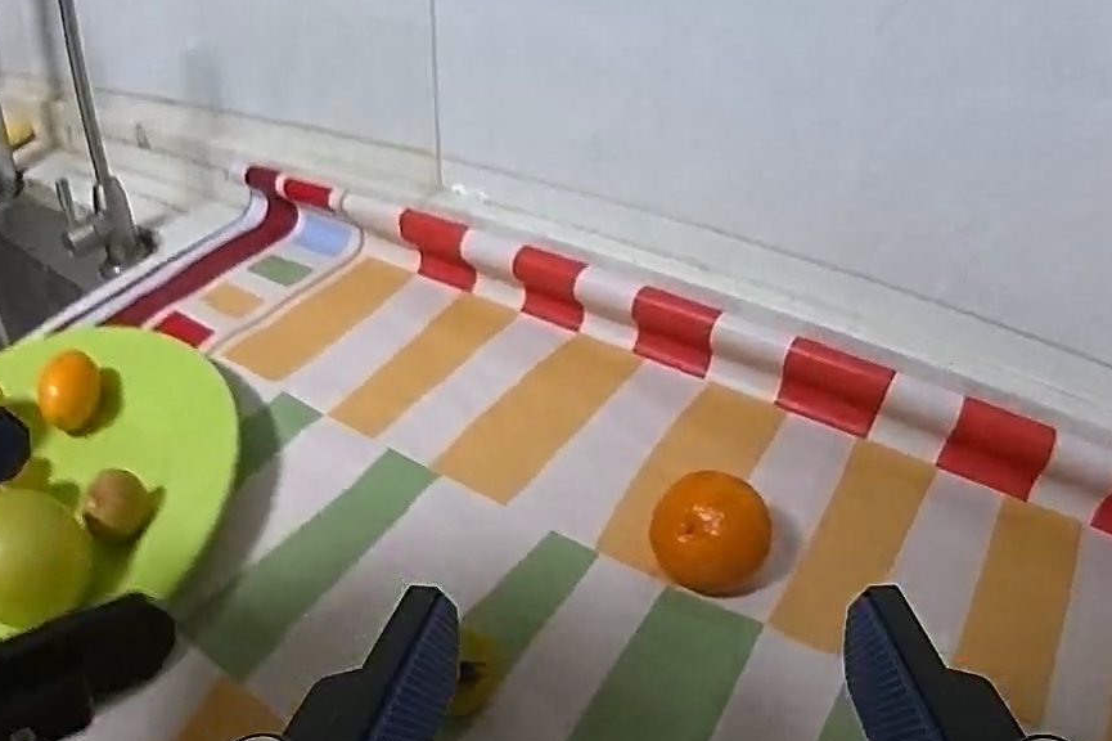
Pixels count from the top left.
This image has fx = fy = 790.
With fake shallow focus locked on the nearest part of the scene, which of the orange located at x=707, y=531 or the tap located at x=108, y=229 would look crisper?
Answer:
The orange.
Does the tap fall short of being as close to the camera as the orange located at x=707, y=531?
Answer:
Yes.
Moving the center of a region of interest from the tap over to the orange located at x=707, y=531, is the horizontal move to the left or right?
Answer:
Right.
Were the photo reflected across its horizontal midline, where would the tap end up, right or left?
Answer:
Left.
